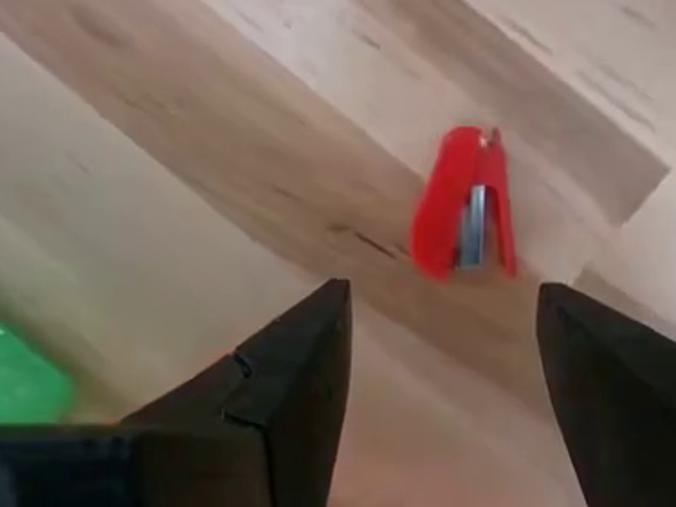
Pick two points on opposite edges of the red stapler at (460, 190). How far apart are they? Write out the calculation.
Actual size ≈ 3.7 cm
Edge pixels: (457, 129), (464, 269)
Size in the image = sqrt((464 - 457)^2 + (269 - 129)^2) = 140 px
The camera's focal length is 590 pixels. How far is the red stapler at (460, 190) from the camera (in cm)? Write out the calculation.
Distance from the camera = focal length * actual size / size in the image = 590 * 3.7 / 140 = 15.6 cm
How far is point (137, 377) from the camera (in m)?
0.174
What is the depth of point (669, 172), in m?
0.155
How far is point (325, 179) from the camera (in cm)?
16.5
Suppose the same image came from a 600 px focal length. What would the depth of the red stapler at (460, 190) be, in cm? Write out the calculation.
Distance from the camera = focal length * actual size / size in the image = 600 * 3.7 / 140 = 15.9 cm
